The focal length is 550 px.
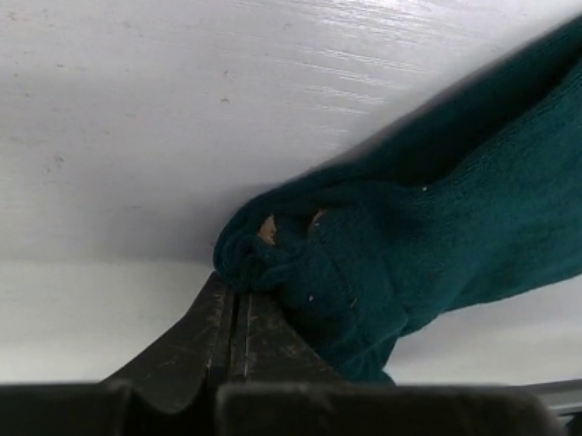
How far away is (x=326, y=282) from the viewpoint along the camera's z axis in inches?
5.21

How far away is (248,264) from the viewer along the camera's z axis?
0.426 ft

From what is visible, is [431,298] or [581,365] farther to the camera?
[581,365]

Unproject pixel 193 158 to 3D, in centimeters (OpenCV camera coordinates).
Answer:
(-2.2, -1.4, 12.4)

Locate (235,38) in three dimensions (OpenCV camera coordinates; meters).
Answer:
(-0.011, -0.035, 0.105)

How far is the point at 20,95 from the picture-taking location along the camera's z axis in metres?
0.101

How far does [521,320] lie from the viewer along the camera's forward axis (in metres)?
0.232

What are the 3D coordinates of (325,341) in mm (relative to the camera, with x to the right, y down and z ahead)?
(8, 31, 137)

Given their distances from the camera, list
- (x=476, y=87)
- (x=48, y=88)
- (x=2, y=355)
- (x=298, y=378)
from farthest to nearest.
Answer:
1. (x=2, y=355)
2. (x=476, y=87)
3. (x=48, y=88)
4. (x=298, y=378)

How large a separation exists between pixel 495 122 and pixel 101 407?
0.416 feet

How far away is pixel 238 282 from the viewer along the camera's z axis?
130mm

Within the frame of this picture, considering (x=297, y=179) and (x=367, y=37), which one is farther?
(x=297, y=179)

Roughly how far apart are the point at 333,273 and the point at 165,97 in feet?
0.186

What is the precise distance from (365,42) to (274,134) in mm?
28

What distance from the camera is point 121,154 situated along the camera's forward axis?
117 millimetres

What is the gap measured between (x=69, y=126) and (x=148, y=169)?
0.80 inches

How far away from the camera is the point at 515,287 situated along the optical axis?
0.589 feet

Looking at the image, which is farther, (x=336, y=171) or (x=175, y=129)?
(x=336, y=171)

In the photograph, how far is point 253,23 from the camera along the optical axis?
0.104m

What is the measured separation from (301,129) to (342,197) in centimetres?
2.1

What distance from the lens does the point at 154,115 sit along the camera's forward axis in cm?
11.3

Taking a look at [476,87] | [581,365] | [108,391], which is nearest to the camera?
[108,391]

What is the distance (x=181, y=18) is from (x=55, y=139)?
3.7 cm
